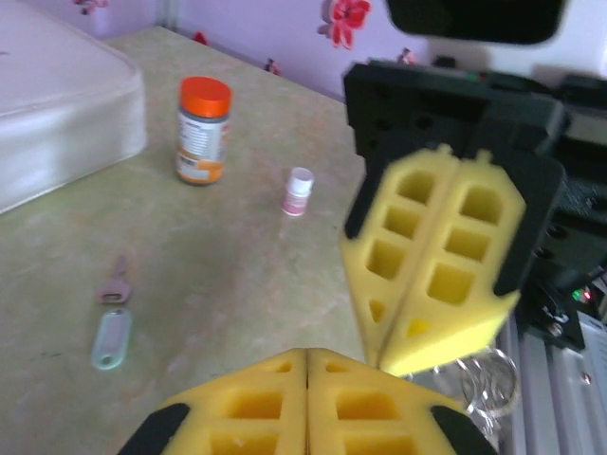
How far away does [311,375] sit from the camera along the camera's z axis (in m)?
0.074

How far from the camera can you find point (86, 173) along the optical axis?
390 millimetres

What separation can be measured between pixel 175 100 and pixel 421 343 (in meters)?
0.556

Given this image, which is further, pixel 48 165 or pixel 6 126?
pixel 48 165

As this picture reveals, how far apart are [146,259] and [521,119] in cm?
31.8

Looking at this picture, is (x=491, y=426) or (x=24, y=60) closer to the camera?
(x=491, y=426)

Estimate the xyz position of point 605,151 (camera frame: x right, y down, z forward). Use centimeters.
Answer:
(9.3, -2.3, 11.4)

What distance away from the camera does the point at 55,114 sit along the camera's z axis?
1.070ft

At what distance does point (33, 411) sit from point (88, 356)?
43mm

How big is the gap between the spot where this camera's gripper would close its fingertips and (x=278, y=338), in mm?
231

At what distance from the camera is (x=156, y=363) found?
0.905ft

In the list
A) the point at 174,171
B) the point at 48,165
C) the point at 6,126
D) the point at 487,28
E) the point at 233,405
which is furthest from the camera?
the point at 174,171

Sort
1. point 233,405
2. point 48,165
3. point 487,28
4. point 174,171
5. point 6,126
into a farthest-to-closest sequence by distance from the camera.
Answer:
point 174,171 > point 48,165 > point 6,126 > point 487,28 > point 233,405

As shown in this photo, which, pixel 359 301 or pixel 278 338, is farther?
pixel 278 338

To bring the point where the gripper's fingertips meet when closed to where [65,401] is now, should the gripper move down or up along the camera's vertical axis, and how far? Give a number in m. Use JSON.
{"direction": "down", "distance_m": 0.085}

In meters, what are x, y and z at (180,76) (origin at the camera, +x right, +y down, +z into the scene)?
(-0.204, -0.251, 0.616)

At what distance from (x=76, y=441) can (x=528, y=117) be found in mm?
291

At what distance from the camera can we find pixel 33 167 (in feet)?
1.095

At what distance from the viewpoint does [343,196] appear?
48.9cm

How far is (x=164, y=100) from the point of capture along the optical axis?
21.61 inches

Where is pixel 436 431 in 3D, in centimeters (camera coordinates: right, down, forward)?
(2.1, 3.2, 5.7)

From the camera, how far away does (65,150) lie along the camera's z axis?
0.352 m

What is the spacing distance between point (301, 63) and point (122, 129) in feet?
1.506

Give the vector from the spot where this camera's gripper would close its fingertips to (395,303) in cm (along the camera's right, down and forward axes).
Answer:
(2.4, -0.9, 0.8)

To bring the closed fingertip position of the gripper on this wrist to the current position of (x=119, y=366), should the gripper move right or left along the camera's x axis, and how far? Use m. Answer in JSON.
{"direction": "left", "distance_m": 0.134}

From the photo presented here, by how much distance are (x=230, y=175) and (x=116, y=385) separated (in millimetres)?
269

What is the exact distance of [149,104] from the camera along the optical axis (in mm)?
529
